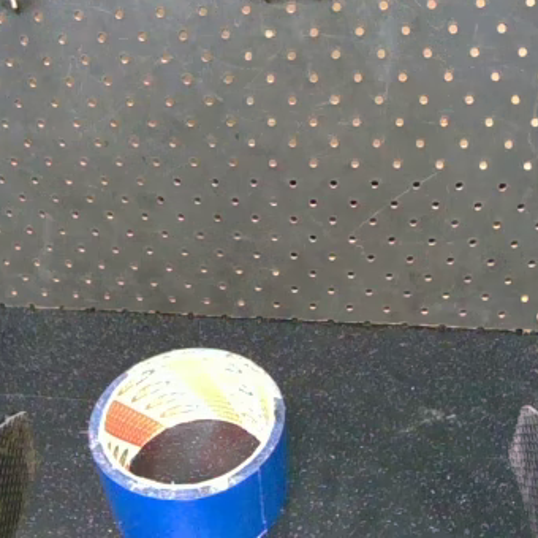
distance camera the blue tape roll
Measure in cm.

21.9 cm

